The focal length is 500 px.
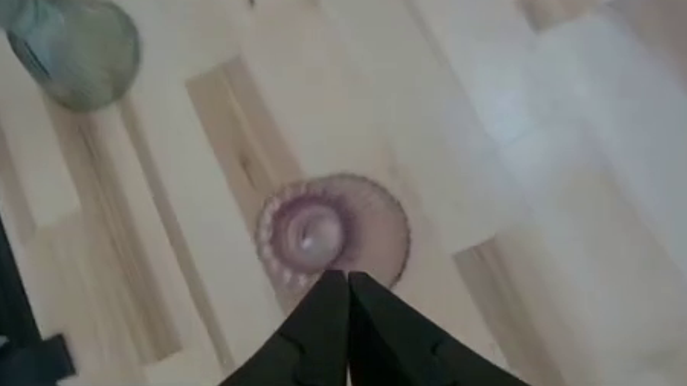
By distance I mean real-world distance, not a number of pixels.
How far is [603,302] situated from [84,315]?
0.275m

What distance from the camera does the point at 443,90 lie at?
0.264 metres

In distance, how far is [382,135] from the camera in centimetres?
26.5

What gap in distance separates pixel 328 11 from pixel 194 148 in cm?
10.7

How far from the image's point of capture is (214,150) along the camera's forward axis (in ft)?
0.907

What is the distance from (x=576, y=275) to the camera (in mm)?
244

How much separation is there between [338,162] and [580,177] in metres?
0.119

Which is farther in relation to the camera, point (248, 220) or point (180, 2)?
point (180, 2)

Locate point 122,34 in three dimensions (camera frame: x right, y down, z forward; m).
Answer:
(-0.134, -0.096, 0.293)

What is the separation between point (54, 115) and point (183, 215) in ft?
0.360

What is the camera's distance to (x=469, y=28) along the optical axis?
26.6 centimetres

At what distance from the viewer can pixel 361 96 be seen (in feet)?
0.883

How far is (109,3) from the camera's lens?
0.973 ft

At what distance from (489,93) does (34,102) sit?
0.886 feet

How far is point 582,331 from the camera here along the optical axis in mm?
241

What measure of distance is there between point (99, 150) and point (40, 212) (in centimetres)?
5.4

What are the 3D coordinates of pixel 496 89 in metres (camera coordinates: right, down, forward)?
(0.077, -0.052, 0.260)

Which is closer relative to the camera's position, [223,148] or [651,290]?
[651,290]

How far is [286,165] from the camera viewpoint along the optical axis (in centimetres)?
27.0

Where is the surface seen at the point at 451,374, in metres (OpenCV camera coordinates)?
(0.013, 0.023, 0.062)
